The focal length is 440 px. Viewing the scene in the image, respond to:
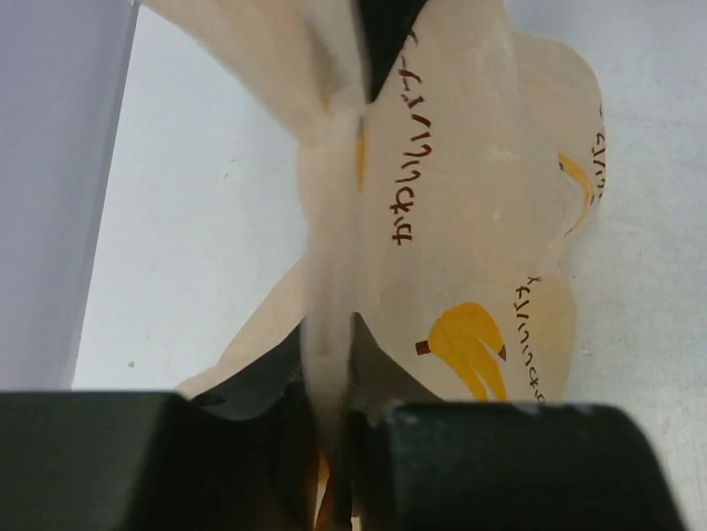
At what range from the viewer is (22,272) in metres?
0.443

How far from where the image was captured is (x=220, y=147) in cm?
45.9

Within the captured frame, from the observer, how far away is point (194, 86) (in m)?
0.494

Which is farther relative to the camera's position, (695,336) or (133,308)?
(133,308)

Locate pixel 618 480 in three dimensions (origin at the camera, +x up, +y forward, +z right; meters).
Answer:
(-0.014, 0.029, 0.018)

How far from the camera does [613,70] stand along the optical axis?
341 mm

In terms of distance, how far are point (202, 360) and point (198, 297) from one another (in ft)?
0.201

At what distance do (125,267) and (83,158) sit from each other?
0.161 meters

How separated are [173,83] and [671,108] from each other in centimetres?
49.5

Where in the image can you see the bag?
[329,333]

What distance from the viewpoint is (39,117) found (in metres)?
0.470

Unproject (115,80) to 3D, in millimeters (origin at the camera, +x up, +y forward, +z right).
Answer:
(245, 553, -303)

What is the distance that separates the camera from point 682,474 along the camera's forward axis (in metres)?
0.267

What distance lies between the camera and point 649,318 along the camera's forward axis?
293mm

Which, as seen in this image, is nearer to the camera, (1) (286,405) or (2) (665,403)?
(1) (286,405)

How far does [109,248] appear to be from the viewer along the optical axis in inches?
18.76

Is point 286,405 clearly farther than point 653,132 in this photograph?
No

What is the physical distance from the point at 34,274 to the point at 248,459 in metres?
0.516
